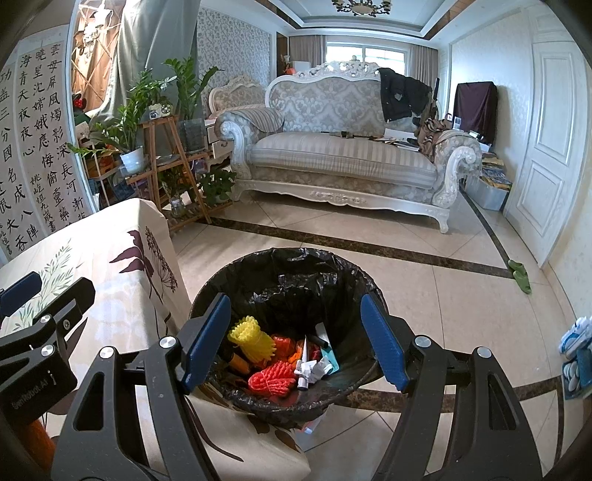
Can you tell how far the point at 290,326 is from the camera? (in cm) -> 37.3 cm.
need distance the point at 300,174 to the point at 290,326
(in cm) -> 129.1 cm.
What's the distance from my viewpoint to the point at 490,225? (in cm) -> 150.3 cm.
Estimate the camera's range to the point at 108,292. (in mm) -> 208 mm.
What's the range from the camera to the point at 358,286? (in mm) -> 337 mm.
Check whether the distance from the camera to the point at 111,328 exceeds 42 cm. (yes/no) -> No.
